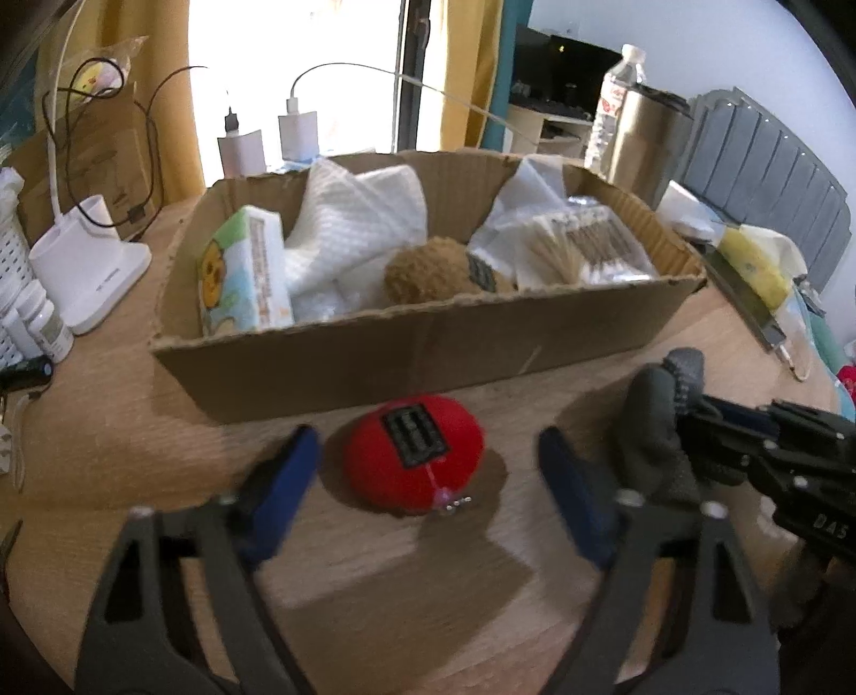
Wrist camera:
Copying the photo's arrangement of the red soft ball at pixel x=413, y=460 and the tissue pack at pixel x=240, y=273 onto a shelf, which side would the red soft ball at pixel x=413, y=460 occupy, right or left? Right.
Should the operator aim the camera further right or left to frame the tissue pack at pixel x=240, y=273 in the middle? Left.
